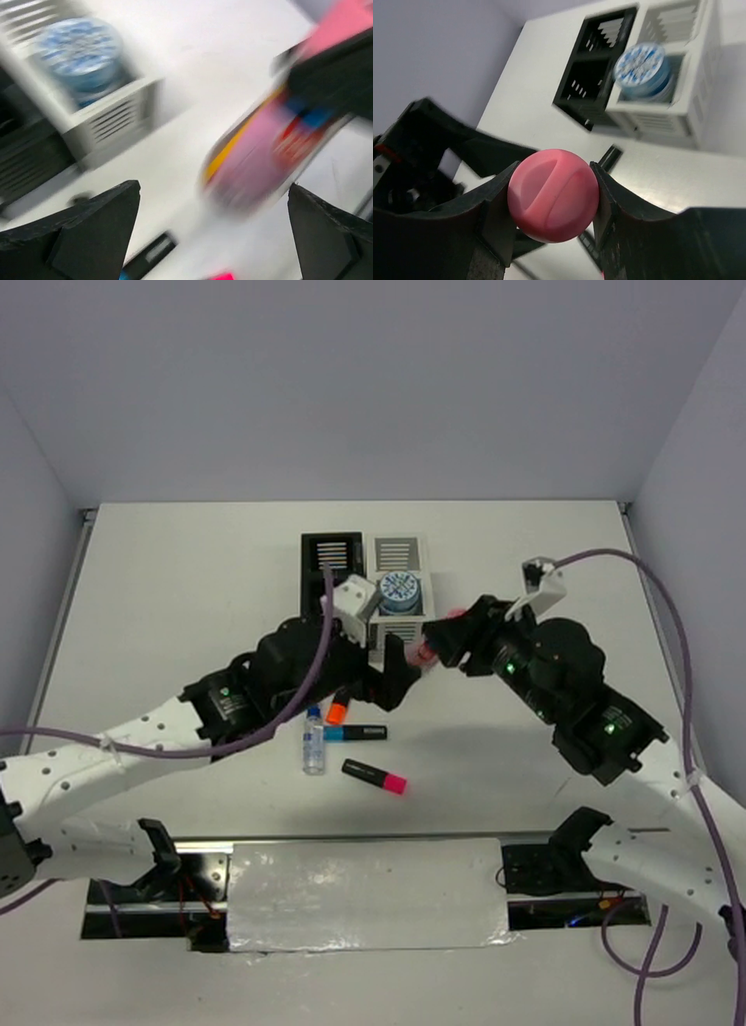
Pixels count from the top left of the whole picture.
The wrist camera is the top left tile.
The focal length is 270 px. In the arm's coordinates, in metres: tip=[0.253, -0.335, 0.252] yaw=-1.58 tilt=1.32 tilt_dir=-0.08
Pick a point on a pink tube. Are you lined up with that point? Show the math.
Pink tube: pixel (261, 149)
Where the gripper would land if it went straight down: (211, 189)
Offset right in the image ≈ 0.016 m
Offset up in the image ≈ 0.012 m
Image right, in the arm's axes = (cos(yaw), sin(yaw)) = (cos(-1.58), sin(-1.58)) = (-0.009, -1.000)
Image up, in the arm's axes = (-sin(yaw), cos(yaw)) = (1.000, -0.009)
Move = offset right * image right + offset up * image up = 0.016 * (-0.009, -1.000) + 0.012 * (1.000, -0.009) = (0.012, -0.016) m
Goal = tip + move = (0.253, -0.335) + (0.012, -0.016) = (0.265, -0.351) m
Length of the move = sqrt(0.012^2 + (-0.016)^2) = 0.02000 m
Lined up (within 0.02 m)? 0.02000 >= 0.02, so no
